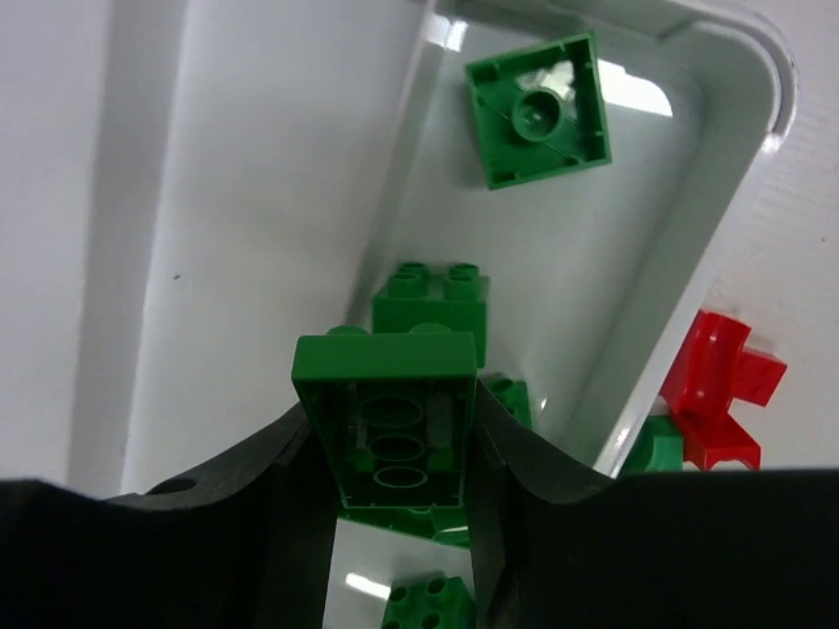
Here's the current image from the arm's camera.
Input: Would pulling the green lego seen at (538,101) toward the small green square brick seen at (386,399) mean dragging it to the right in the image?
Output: no
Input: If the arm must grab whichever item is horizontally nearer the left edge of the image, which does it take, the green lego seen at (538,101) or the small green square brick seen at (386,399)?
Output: the small green square brick
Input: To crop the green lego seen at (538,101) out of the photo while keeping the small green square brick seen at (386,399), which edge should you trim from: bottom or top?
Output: top
